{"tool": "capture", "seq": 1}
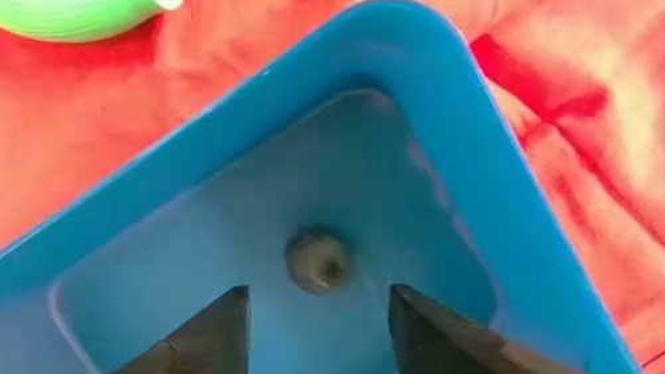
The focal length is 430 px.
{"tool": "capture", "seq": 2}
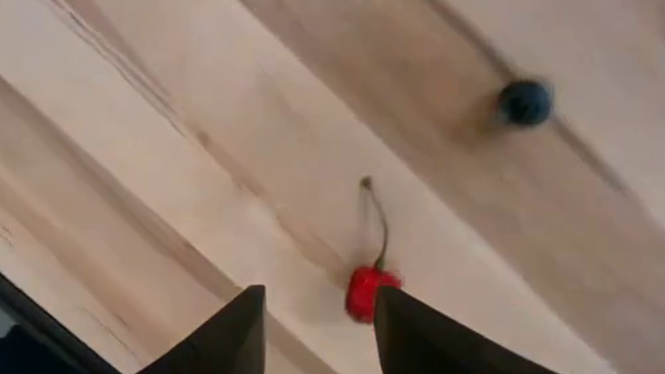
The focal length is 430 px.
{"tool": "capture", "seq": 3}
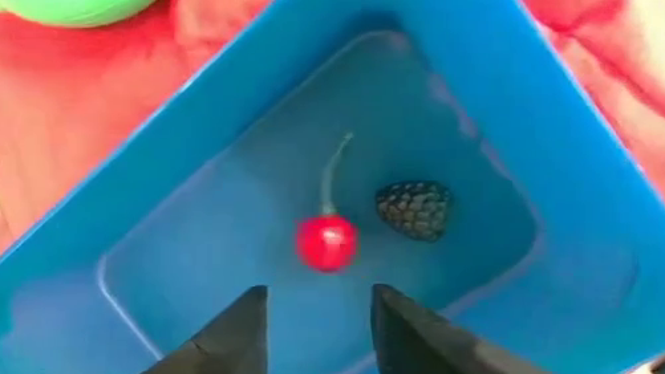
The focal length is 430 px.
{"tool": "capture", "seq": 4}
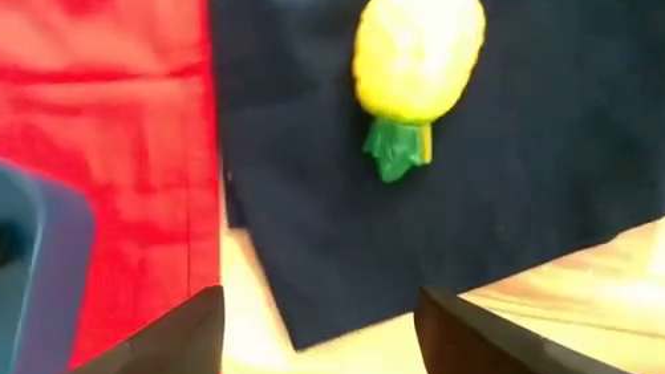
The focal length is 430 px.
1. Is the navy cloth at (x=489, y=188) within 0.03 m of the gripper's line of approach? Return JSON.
{"value": false}
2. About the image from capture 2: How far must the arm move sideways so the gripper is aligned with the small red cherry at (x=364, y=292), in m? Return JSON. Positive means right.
{"right_m": 0.020}
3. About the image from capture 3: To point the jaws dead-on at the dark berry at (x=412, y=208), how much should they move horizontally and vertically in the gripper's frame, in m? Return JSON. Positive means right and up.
{"right_m": 0.037, "up_m": 0.006}
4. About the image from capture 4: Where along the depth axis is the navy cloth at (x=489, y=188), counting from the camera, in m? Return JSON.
{"value_m": 0.204}
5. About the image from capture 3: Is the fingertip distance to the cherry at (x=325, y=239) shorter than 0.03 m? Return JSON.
{"value": false}
